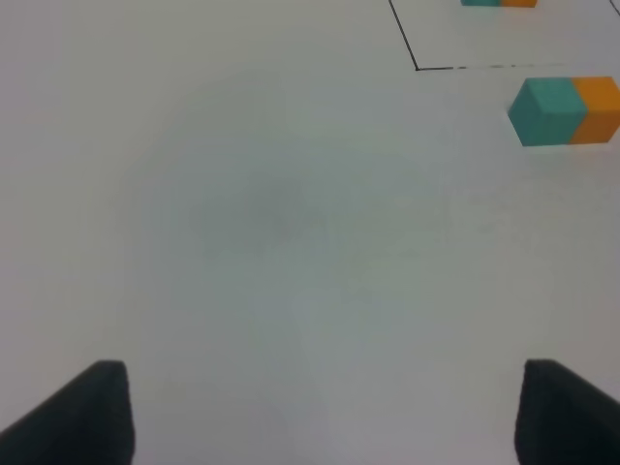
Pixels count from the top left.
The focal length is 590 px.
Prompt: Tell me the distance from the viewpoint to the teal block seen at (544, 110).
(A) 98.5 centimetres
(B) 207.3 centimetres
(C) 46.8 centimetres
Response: (C) 46.8 centimetres

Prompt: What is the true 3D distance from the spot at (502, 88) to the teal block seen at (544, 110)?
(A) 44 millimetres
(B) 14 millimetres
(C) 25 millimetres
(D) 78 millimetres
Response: (D) 78 millimetres

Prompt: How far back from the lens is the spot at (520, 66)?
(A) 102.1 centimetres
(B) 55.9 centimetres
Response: (B) 55.9 centimetres

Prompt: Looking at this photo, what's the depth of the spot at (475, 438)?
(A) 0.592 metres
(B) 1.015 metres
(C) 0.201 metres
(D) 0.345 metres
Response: (D) 0.345 metres

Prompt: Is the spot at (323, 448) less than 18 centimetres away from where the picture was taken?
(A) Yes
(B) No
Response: (B) No

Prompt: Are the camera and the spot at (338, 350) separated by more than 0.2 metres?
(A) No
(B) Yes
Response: (B) Yes

